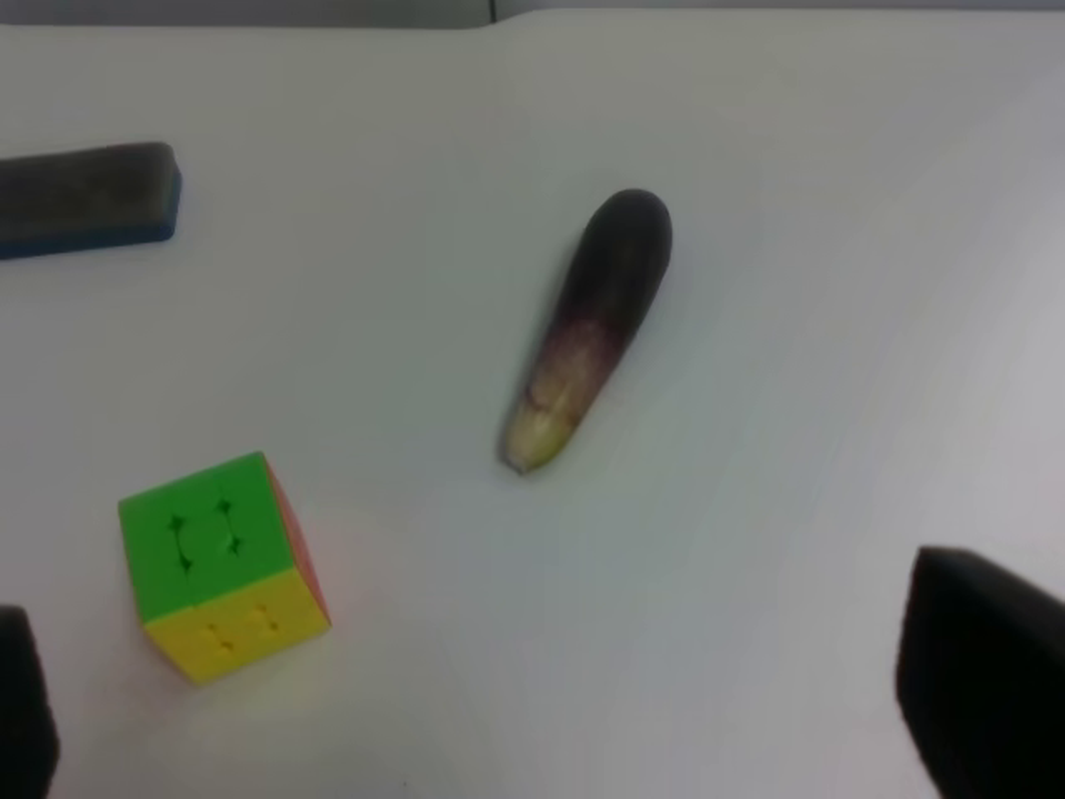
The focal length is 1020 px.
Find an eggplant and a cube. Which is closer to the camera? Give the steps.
Eggplant: at (619, 265), depth ≈ 45.0 cm
Cube: at (227, 591), depth ≈ 34.2 cm
Comparison: 34.2 < 45.0
Answer: cube
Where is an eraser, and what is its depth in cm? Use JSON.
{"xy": [108, 195], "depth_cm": 53.5}
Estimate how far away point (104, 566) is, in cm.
41.7
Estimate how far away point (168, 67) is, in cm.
62.2
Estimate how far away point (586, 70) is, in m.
0.59
